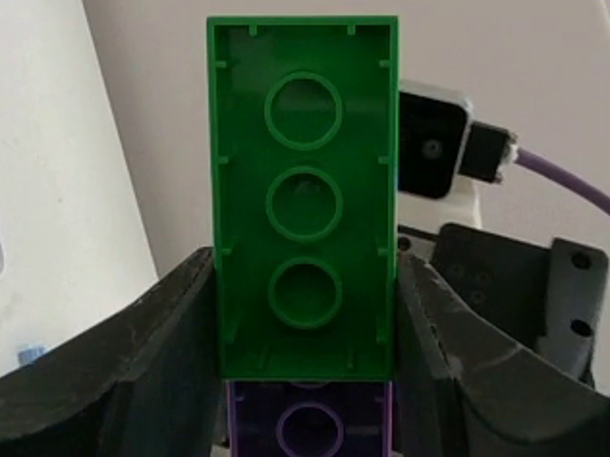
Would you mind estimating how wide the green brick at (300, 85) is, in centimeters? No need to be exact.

Close to 3 cm.

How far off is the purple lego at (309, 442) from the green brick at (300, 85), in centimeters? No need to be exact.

Roughly 7 cm.

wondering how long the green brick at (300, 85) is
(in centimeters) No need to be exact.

My estimate is 6 cm.

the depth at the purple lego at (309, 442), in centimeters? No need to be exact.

It's roughly 15 cm from the lens.

